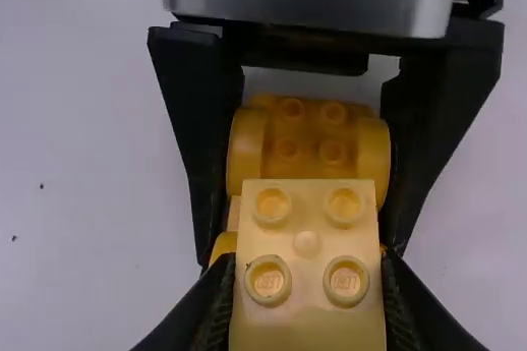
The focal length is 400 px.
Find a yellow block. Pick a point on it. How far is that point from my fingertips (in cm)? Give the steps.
Where the fingertips would meet: at (310, 275), depth ≈ 9.5 cm
Yellow block: at (307, 287), depth ≈ 8.4 cm
Ahead = object depth − fingertip depth = 8.4 − 9.5 = -1.1 cm
Right of the fingertips ≈ -0.1 cm
Down from the fingertips ≈ -0.1 cm
Total distance = √(ahead² + right² + down²) = √((-1.1)² + (-0.1)² + (-0.1)²) = 1.1 cm
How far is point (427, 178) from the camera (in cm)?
12.6
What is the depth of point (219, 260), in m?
0.087
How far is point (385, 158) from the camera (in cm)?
12.8
